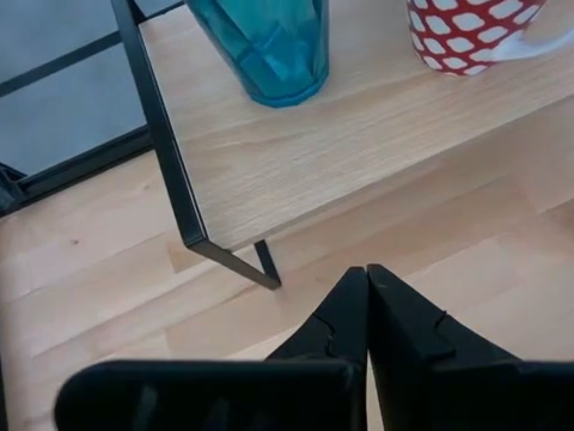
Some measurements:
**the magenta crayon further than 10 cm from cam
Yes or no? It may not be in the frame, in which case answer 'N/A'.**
N/A

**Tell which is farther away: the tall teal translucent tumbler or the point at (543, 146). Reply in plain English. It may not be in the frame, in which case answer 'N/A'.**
I think the point at (543, 146).

